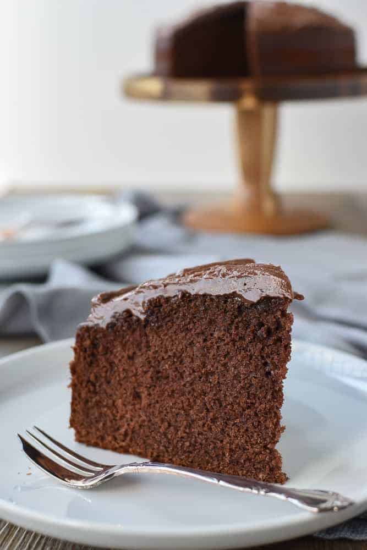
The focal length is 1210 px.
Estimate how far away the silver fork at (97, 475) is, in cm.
62.3
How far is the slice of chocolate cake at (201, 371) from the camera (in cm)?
65.8
